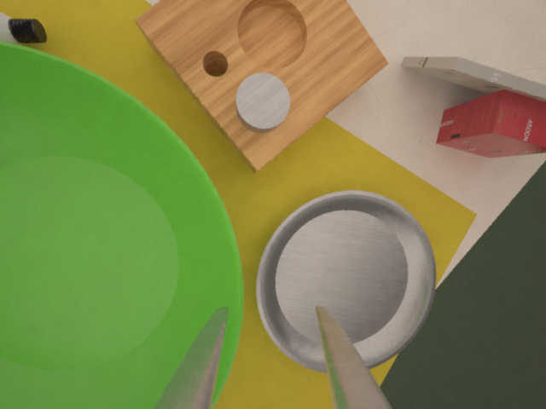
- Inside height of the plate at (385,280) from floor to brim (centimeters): 1.3
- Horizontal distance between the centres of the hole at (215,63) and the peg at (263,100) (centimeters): 4.0
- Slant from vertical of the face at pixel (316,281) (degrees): 90
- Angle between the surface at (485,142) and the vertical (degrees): 0
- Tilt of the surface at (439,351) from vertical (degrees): 0
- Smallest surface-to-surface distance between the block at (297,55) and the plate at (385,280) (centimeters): 4.2
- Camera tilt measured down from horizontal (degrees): 81
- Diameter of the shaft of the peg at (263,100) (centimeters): 3.3
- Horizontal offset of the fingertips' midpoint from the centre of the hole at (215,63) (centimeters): 15.0
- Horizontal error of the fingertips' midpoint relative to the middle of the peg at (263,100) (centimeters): 12.0
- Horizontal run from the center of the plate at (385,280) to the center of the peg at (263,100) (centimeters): 15.1
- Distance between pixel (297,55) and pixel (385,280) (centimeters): 19.6
